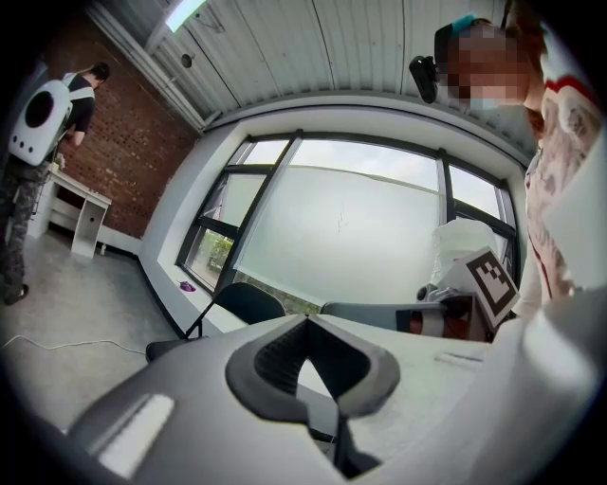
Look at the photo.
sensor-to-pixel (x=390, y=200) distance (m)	1.06
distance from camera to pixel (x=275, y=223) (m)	1.31
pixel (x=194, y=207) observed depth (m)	1.53
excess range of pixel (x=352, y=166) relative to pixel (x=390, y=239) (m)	0.27
